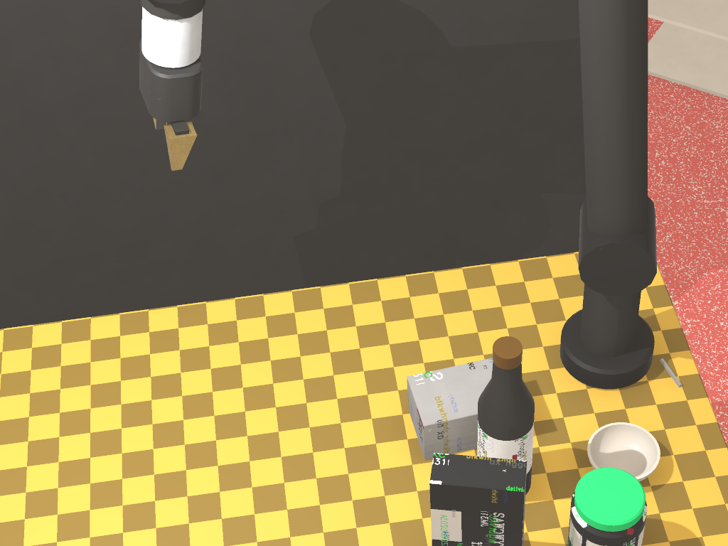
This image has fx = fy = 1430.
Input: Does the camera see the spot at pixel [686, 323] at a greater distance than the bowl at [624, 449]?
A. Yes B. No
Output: A.
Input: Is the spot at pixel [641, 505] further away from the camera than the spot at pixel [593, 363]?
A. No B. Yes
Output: A.
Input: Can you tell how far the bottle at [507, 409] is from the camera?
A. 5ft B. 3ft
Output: A.
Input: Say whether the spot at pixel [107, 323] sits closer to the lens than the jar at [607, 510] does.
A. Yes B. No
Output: B.
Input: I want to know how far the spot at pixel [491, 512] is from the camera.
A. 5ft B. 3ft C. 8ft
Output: A.
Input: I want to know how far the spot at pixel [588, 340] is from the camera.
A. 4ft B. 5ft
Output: B.
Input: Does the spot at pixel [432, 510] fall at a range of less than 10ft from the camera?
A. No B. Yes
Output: B.
